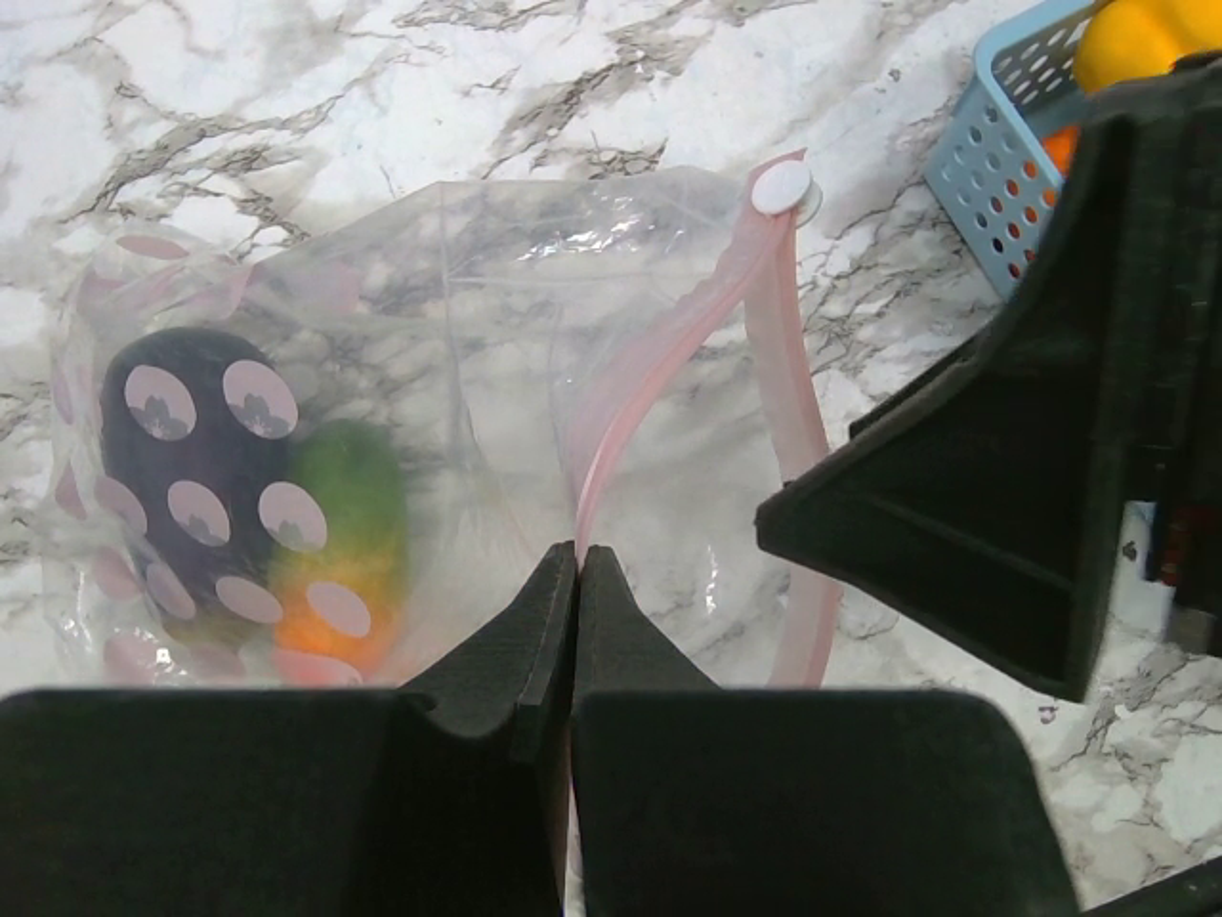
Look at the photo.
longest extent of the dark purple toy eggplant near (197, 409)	0.131 meters.
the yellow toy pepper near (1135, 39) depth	0.313 meters.
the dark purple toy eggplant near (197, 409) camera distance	0.323 meters.
